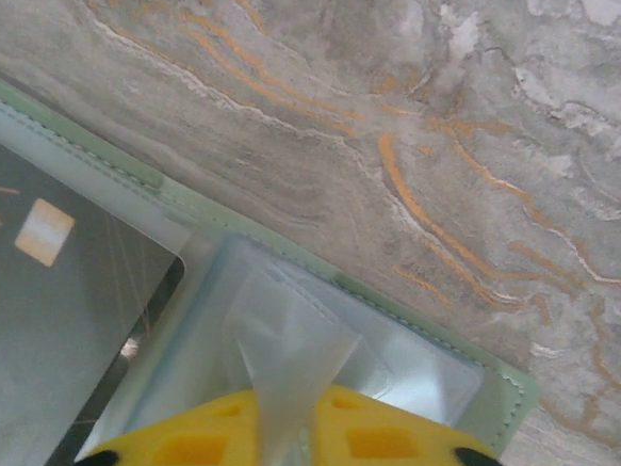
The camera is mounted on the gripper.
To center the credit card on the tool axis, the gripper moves 4.8 cm to the left and 3.0 cm up.
